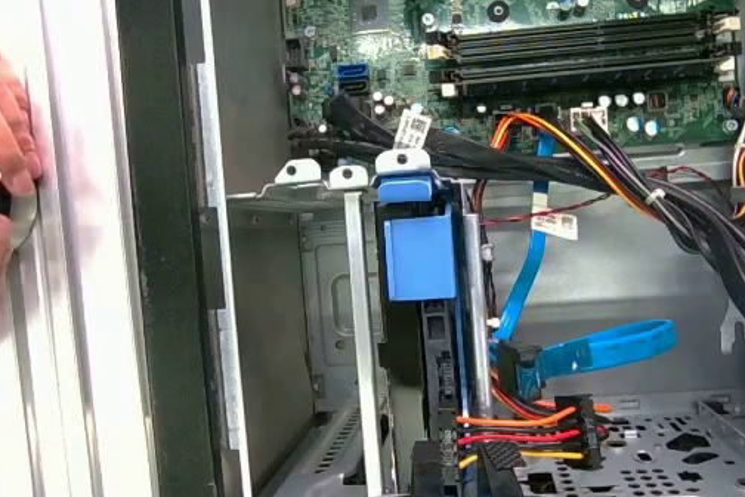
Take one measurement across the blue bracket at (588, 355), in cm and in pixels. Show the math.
Physical size ~ 5.6 cm
Edge pixels: (519, 380), (672, 326)
Size in pixels = sqrt((672 - 519)**2 + (380 - 326)**2) = 162 px
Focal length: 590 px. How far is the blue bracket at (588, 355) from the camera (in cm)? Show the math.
Distance from the camera = focal length * physical size / size in pixels = 590 * 5.6 / 162 = 20.4 cm
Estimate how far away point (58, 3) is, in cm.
36.3
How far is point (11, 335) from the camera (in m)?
0.371
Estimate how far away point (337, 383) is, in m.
0.348
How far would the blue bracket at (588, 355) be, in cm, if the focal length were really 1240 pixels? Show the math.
Distance from the camera = focal length * physical size / size in pixels = 1240 * 5.6 / 162 = 42.9 cm
